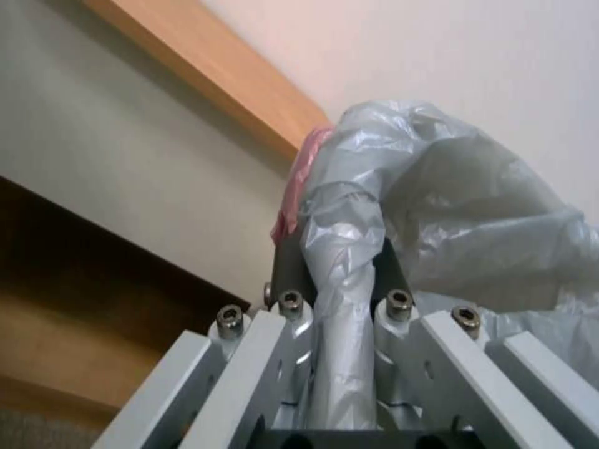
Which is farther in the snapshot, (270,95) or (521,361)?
(270,95)

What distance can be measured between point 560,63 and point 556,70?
0.039 ft

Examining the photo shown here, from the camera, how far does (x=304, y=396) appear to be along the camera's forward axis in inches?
3.83

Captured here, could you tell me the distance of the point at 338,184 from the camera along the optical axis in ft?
0.382

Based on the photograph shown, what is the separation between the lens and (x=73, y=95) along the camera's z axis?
24.4 centimetres

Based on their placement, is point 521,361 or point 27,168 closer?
point 521,361

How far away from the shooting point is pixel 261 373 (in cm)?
7.3

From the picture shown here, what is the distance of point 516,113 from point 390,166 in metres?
0.768

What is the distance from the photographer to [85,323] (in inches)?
18.27

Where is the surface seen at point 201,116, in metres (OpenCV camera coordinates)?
(-0.084, -0.071, 0.263)

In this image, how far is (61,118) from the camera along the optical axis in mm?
250

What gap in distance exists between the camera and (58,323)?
440 mm

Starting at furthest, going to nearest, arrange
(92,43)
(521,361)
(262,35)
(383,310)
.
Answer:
(262,35) > (92,43) > (383,310) > (521,361)

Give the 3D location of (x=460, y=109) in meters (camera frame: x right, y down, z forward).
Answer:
(0.361, -0.195, 0.679)

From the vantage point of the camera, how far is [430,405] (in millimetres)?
83

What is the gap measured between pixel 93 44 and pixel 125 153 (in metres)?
0.067

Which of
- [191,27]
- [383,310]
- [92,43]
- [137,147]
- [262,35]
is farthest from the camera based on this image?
[262,35]

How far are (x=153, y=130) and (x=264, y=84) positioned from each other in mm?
186

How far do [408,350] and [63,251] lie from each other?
1.965 ft

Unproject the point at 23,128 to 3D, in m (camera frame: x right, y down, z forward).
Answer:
(-0.226, -0.060, 0.248)

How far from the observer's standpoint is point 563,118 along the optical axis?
28.79 inches

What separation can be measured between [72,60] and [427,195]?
26.7 cm

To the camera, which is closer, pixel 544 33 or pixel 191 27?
pixel 191 27
